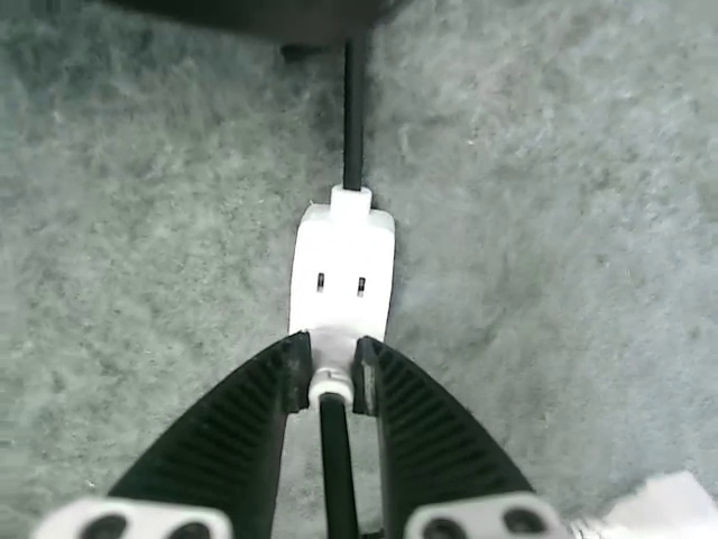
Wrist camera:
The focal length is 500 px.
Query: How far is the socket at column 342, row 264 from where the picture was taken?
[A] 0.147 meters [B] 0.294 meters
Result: A
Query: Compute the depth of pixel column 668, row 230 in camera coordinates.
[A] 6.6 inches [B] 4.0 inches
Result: A
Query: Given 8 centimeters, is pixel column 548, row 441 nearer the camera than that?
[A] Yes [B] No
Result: B
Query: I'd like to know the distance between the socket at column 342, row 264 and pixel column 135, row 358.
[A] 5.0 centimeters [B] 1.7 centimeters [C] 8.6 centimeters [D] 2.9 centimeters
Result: C
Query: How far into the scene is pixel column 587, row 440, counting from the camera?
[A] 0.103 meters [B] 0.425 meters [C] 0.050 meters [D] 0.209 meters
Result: D
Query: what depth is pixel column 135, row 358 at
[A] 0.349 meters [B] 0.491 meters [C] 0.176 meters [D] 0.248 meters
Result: C
